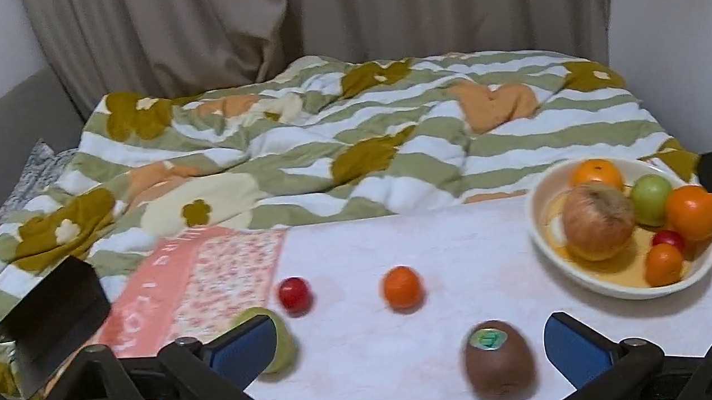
If only the right half of the picture were blacked out, would the kiwi be mostly blacked out too? Answer: yes
Which of the kiwi or the red fruit seen at (x=294, y=294) would a right-to-left scan of the image pass over second? Answer: the red fruit
